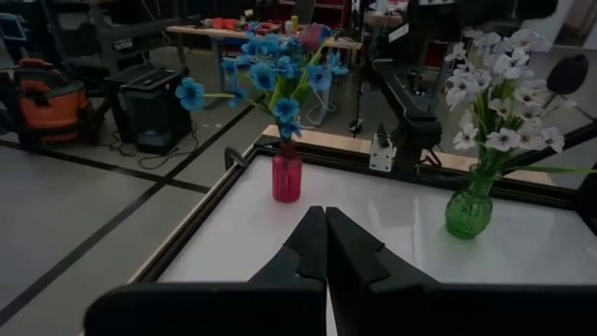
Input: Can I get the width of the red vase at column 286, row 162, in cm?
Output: roughly 5.6 cm
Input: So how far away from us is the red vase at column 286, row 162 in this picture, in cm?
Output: 58.6 cm or so.
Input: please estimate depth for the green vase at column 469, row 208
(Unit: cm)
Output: The green vase at column 469, row 208 sits about 52.5 cm away.
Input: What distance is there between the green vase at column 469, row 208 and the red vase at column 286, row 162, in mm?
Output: I get 338 mm.
